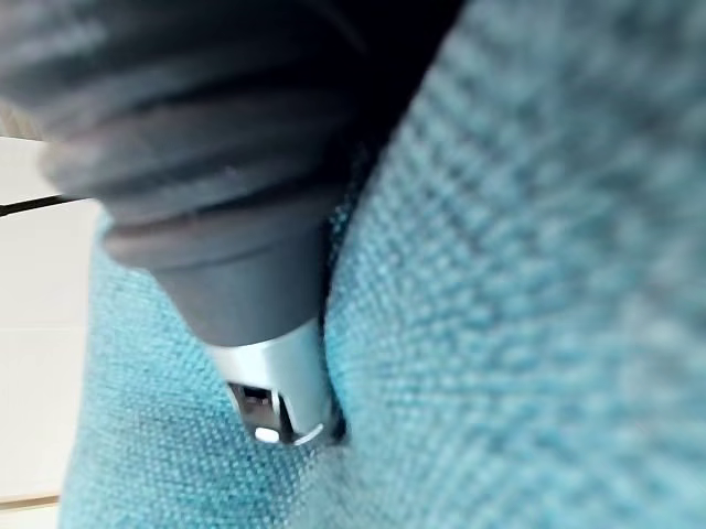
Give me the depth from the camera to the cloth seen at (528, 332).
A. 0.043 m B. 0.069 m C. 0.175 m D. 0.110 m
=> A
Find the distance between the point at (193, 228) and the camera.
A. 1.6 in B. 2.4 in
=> B
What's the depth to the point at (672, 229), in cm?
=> 3.2 cm
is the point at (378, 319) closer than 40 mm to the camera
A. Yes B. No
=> B
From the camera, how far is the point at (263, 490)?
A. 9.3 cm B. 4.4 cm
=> A
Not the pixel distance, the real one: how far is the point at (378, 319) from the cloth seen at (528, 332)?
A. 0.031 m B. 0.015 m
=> A
